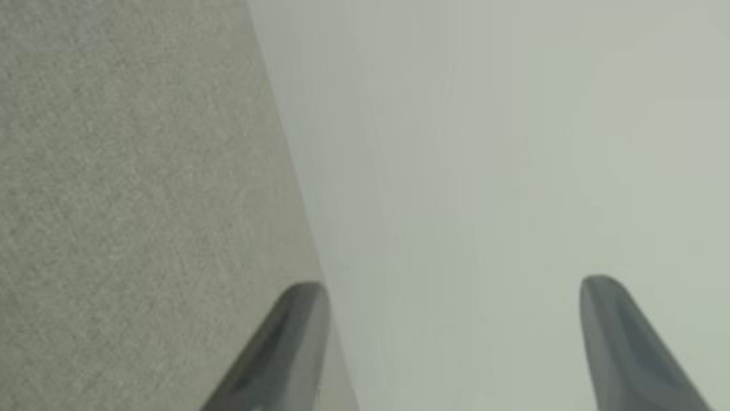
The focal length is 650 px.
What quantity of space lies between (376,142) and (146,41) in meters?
0.372

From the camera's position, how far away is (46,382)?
0.635 ft

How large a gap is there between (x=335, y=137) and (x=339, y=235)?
111mm

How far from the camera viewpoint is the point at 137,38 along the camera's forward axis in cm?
25.2

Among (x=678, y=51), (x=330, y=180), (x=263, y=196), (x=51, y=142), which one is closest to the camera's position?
(x=51, y=142)

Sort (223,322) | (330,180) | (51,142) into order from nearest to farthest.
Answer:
1. (51,142)
2. (223,322)
3. (330,180)

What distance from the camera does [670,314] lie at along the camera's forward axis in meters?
0.658

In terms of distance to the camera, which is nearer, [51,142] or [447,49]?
[51,142]

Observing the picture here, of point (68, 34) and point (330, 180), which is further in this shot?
point (330, 180)

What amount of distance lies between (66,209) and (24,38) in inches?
1.93

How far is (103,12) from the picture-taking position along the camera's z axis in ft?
0.769

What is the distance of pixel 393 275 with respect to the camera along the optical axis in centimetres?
69.5

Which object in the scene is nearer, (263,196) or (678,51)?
(263,196)

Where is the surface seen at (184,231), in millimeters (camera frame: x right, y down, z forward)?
(-70, 11, 271)

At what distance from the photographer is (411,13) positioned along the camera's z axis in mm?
551

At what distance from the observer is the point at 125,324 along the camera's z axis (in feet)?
0.747

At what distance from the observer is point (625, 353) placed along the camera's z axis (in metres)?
0.082

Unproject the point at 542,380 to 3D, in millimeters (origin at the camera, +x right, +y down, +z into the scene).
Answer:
(211, 210, 740)

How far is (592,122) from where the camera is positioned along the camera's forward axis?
1.868 feet

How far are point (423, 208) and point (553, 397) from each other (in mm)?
309

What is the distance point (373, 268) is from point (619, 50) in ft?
1.085

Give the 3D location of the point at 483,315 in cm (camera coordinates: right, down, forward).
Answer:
(13.1, 12.3, 70.4)

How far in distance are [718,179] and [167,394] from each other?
0.532 m
